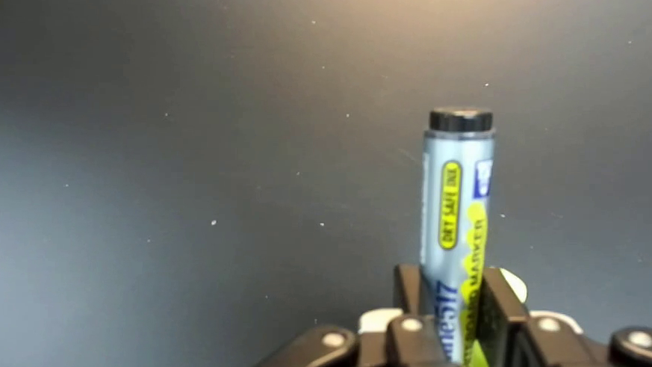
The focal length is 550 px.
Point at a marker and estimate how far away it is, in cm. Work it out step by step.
Position in the image: (458, 137)
Opposite edges: (421, 233), (486, 237)
Apparent span = sqrt((486 - 421)^2 + (237 - 233)^2) = 65 px
True span: about 1.9 cm
Depth = focal length * true span / apparent span = 550 * 1.9 / 65 = 16.1 cm
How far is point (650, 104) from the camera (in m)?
0.333
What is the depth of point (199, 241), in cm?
29.7
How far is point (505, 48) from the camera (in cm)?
34.2
